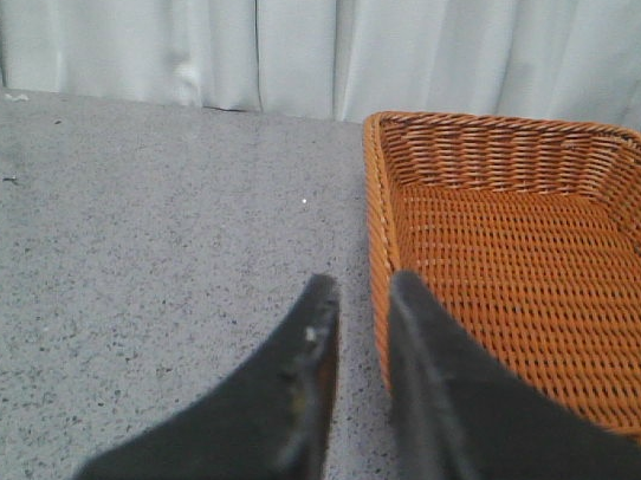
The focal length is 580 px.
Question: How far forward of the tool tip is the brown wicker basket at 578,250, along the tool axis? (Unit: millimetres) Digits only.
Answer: 281

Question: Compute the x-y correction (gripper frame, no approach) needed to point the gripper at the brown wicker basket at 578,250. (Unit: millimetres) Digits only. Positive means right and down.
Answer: [162, 128]

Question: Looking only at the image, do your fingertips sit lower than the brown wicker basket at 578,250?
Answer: yes

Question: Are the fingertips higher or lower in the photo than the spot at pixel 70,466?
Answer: higher

